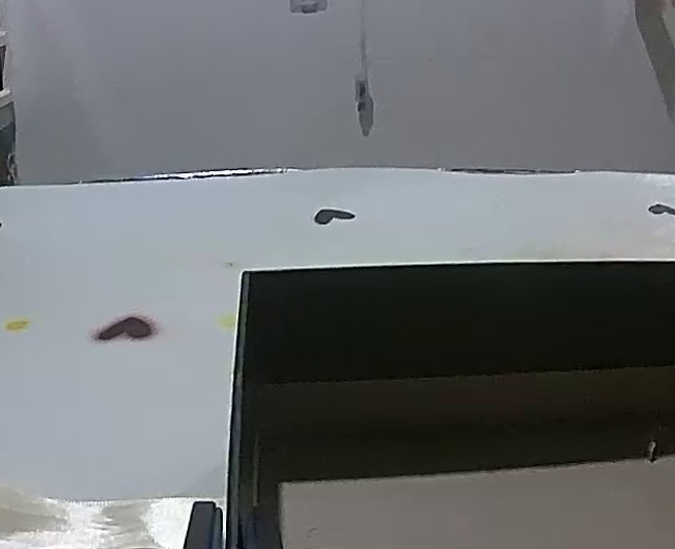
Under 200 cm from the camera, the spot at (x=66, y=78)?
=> yes
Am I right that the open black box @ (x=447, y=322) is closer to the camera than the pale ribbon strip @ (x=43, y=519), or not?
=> no
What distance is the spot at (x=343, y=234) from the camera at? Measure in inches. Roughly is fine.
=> It's 19 in away.
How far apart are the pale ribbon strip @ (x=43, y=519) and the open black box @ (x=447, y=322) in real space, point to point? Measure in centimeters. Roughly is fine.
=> About 15 cm.
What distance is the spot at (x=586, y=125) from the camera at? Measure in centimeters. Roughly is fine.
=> Maybe 120 cm.
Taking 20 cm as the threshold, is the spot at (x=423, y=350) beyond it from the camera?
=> yes
